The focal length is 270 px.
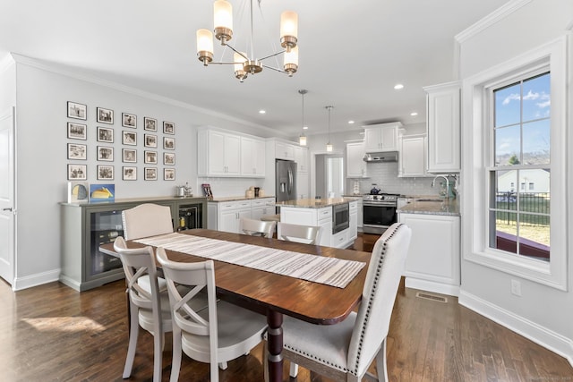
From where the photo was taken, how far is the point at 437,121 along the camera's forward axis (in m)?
3.01

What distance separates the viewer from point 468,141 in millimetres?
2615

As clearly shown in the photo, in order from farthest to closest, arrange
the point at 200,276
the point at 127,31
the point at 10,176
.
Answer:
the point at 10,176
the point at 127,31
the point at 200,276

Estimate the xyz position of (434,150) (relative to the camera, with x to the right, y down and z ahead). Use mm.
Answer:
(1667, -453, 3051)

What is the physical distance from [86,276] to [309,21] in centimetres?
356

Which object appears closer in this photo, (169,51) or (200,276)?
(200,276)

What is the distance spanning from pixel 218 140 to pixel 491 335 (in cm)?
464

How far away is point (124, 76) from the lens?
355 centimetres

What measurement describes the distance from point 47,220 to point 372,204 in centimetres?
560

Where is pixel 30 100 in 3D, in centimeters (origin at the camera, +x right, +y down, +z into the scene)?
(-293, -104, 311)

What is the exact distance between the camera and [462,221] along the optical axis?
107 inches

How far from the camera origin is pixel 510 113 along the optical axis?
2.38 meters

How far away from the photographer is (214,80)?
3.73 meters

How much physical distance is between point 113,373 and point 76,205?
212 cm

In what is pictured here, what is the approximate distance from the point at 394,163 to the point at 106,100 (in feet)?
18.8

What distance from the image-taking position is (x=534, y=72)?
2146 mm

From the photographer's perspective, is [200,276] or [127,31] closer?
[200,276]

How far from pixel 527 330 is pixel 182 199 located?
13.5ft

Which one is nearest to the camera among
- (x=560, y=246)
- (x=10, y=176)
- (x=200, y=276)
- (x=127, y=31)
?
(x=200, y=276)

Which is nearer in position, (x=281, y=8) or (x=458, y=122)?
(x=281, y=8)

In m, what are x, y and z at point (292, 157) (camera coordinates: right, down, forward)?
(0.15, -0.85, 6.97)

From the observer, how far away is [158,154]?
14.5 feet

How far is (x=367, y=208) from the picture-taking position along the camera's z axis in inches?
243
